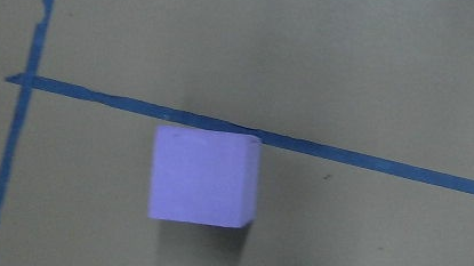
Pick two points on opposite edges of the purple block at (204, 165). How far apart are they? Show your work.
Actual size ~ 6.0 cm
Edge pixels: (198, 223), (209, 130)
Size in the image = sqrt((209 - 198)**2 + (223 - 130)**2) = 94 px
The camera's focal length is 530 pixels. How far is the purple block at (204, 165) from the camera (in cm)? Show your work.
Distance = focal length * actual size / size in the image = 530 * 6.0 / 94 = 33.8 cm
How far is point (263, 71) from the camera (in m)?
0.397
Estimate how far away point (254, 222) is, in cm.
39.3
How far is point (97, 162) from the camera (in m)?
0.399
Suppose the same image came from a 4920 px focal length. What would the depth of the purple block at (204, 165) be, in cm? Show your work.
Distance = focal length * actual size / size in the image = 4920 * 6.0 / 94 = 314.0 cm
